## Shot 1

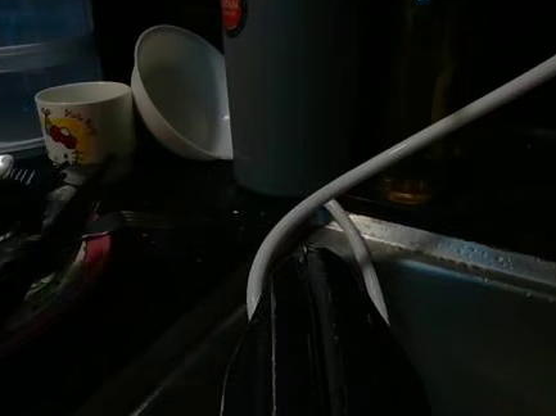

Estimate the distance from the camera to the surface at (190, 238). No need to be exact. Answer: 38 cm
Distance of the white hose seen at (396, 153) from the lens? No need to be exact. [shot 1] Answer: 35 cm
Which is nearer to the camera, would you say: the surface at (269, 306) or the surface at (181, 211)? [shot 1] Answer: the surface at (269, 306)
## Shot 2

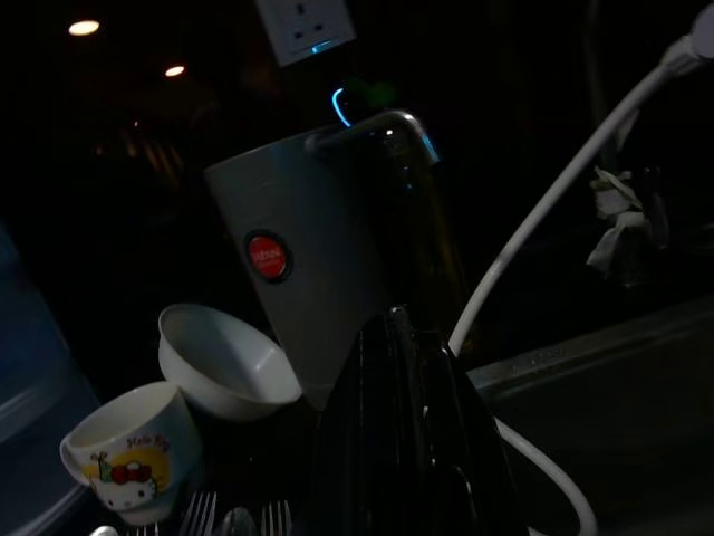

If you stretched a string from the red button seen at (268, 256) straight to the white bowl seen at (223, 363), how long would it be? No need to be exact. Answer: 17 cm
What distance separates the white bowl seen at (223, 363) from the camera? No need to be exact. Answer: 47 cm
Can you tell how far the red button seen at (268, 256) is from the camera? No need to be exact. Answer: 36 cm
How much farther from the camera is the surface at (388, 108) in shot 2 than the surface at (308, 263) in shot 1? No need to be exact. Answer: 31 cm
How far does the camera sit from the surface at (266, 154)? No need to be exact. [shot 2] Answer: 33 cm
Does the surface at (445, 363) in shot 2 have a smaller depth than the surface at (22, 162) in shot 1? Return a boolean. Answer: true
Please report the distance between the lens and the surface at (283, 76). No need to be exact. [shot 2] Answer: 45 cm
